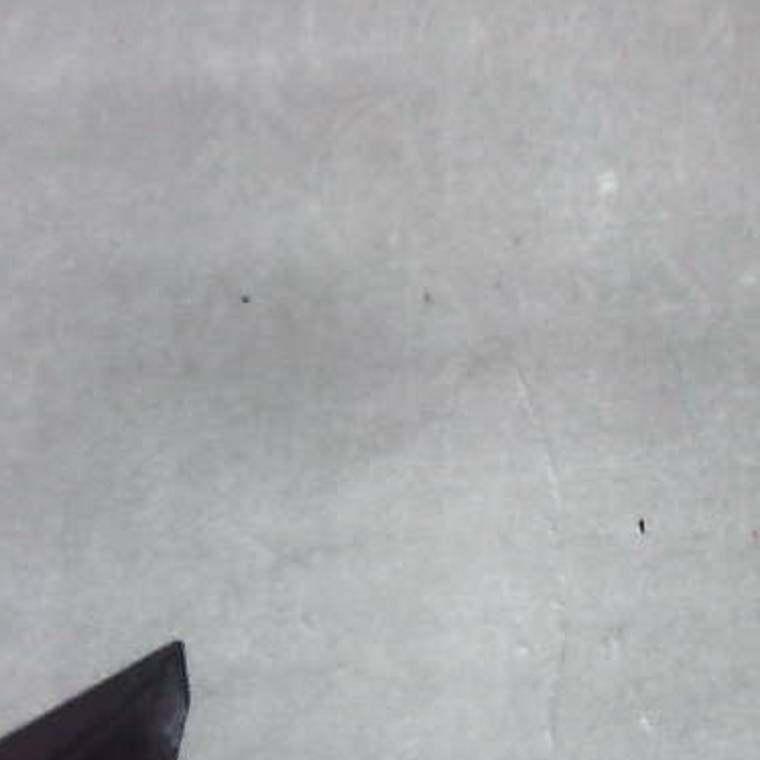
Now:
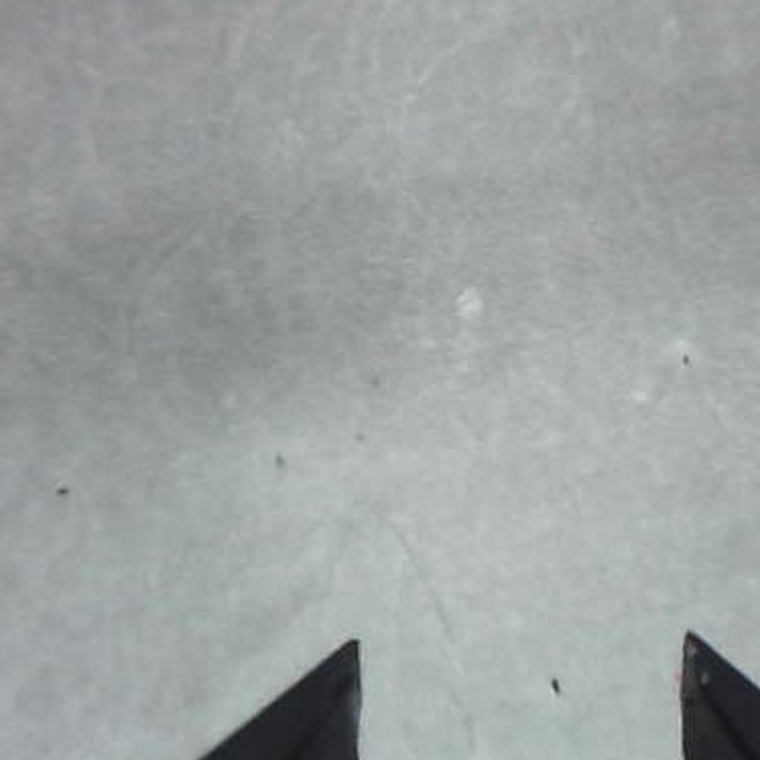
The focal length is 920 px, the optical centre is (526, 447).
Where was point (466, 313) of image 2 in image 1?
[603, 191]
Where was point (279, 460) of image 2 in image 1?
[426, 295]
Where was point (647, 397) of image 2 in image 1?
[755, 281]
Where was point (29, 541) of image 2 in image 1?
[211, 336]
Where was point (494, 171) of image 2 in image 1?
[644, 76]
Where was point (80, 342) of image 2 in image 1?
[277, 178]
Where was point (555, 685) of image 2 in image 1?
[641, 525]
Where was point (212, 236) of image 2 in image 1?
[398, 105]
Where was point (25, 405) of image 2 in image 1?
[225, 224]
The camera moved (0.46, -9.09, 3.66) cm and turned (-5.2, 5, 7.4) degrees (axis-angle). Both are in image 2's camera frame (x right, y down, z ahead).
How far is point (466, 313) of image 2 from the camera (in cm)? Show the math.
Same point in image 1: (603, 191)
Lens distortion: small
Corrected for the turn = (603, 191) rotated by (5.2, -5, -7.4) degrees = (484, 96)
Shift in y = 96 - 313 = -217 px
Pixels from centre = 96 - 447 = -351 px
Depth = (focal length × move down - pixels from centre × move ahead) / shift = (920 × (-9.09) - (-351) × 3.66) / (-217) = (-8362.8 - (-1284.66)) / (-217) = -7078.14 / (-217) = 32.6 cm
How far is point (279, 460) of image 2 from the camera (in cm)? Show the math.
Same point in image 1: (426, 295)
Lens distortion: small
Corrected for the turn = (426, 295) rotated by (5.2, -5, -7.4) degrees = (316, 225)
Shift in y = 225 - 460 = -235 px
Pixels from centre = 225 - 447 = -222 px
Depth = (focal length × move down - pixels from centre × move ahead) / shift = (920 × (-9.09) - (-222) × 3.66) / (-235) = (-8362.8 - (-812.52)) / (-235) = -7550.28 / (-235) = 32.1 cm
